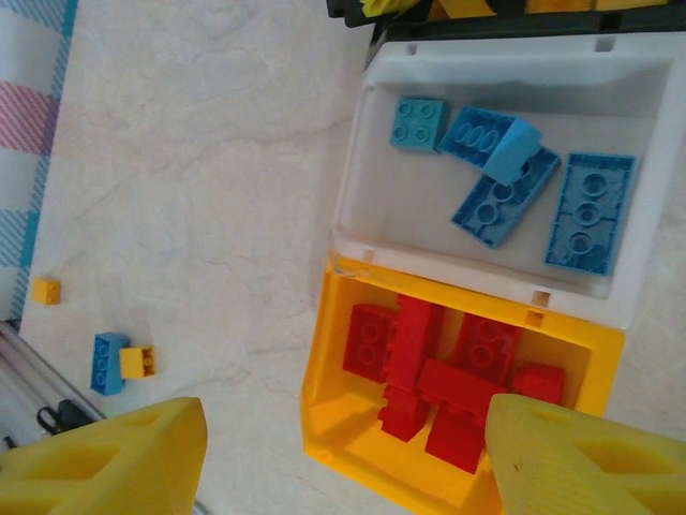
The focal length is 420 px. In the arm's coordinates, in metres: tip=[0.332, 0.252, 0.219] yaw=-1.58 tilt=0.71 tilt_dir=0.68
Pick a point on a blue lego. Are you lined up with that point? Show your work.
Blue lego: pixel (596, 187)
Spot straight below the gripper: (490, 336)
Error right in the picture ≈ 0.058 m
Error up in the picture ≈ 0.082 m
Picture right, in the arm's axes = (cos(yaw), sin(yaw)) = (cos(-1.58), sin(-1.58)) = (-0.009, -1.000)
Picture up, in the arm's axes = (-sin(yaw), cos(yaw)) = (1.000, -0.009)
Move = error right × picture right + error up × picture up = 0.058 × (-0.009, -1.000) + 0.082 × (1.000, -0.009) = (0.081, -0.059) m
Target = tip + move = (0.332, 0.252) + (0.081, -0.059) = (0.413, 0.193) m
Distance to move = √(0.081² + (-0.059)²) = 0.100 m
Lined up (within 0.02 m)? 0.100 ≥ 0.02, so no
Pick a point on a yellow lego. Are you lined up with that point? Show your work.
Yellow lego: pixel (136, 358)
Spot straight below the gripper: (490, 336)
Error right in the picture ≈ -0.362 m
Error up in the picture ≈ -0.042 m
Picture right, in the arm's axes = (cos(yaw), sin(yaw)) = (cos(-1.58), sin(-1.58)) = (-0.009, -1.000)
Picture up, in the arm's axes = (-sin(yaw), cos(yaw)) = (1.000, -0.009)
Move = error right × picture right + error up × picture up = -0.362 × (-0.009, -1.000) + (-0.042) × (1.000, -0.009) = (-0.039, 0.362) m
Target = tip + move = (0.332, 0.252) + (-0.039, 0.362) = (0.293, 0.614) m
Distance to move = √((-0.039)² + 0.362²) = 0.364 m
Lined up (within 0.02 m)? 0.364 ≥ 0.02, so no
